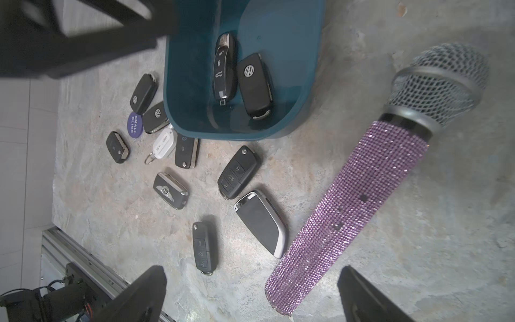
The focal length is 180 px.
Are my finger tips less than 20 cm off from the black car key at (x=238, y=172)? yes
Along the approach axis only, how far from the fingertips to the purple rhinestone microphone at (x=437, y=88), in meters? around 0.06 m
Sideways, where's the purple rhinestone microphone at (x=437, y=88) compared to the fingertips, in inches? 5 in right
